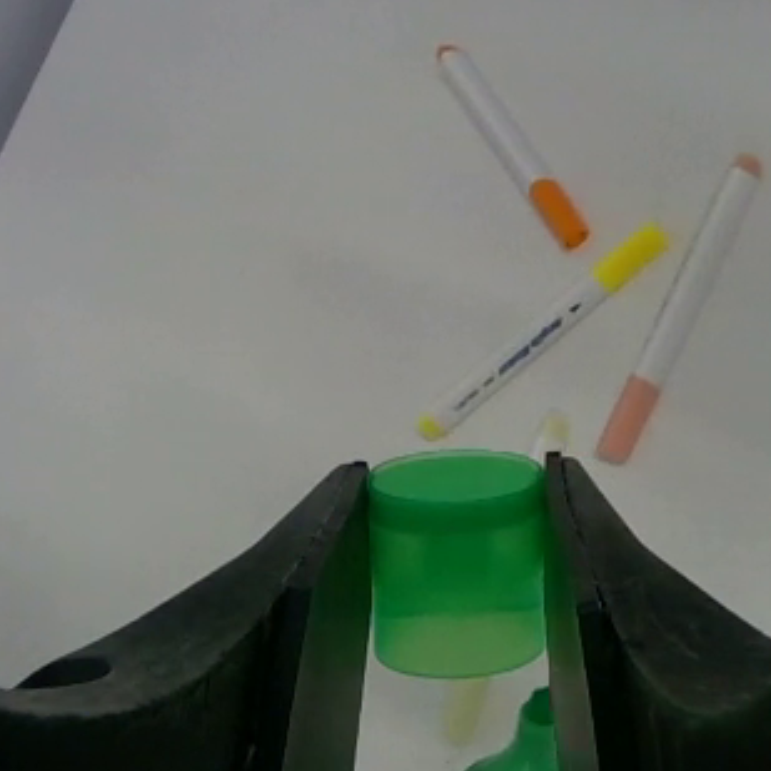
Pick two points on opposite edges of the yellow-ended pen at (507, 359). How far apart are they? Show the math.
Actual span ≈ 12.3 cm
Edges: (420, 433), (663, 229)
Apparent span = √((663 - 420)² + (433 - 229)²) = 317 px
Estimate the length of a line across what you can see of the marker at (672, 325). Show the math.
Actual span ≈ 12.3 cm
Edges: (608, 460), (753, 159)
Apparent span = √((753 - 608)² + (460 - 159)²) = 334 px
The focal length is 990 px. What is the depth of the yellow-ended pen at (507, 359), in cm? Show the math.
Distance = focal length × actual span / apparent span = 990 × 12.3 / 317 = 38.4 cm
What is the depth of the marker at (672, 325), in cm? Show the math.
Distance = focal length × actual span / apparent span = 990 × 12.3 / 334 = 36.5 cm
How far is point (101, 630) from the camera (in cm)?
44.5
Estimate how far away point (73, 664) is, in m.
0.077
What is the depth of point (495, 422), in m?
0.385
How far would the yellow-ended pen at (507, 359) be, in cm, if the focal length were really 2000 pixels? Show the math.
Distance = focal length × actual span / apparent span = 2000 × 12.3 / 317 = 77.6 cm
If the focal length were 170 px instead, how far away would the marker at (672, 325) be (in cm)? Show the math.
Distance = focal length × actual span / apparent span = 170 × 12.3 / 334 = 6.3 cm
